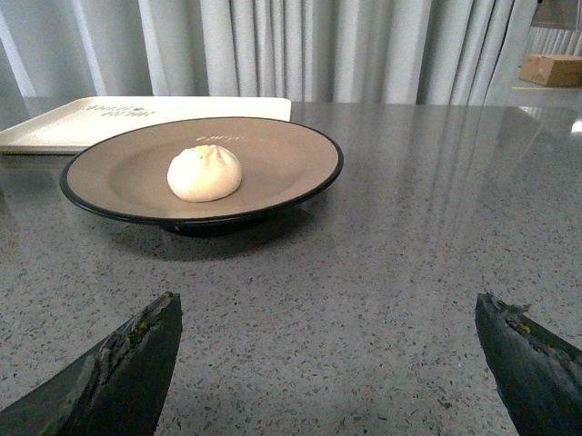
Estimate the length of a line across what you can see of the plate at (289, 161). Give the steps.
Physical span ~ 21.0 cm
Opposite edges: (60, 185), (342, 160)
Apparent span = sqrt((342 - 60)**2 + (185 - 160)**2) = 283 px
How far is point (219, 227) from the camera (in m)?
0.30
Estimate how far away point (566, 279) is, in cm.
24.2
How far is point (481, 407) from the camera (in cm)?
16.3
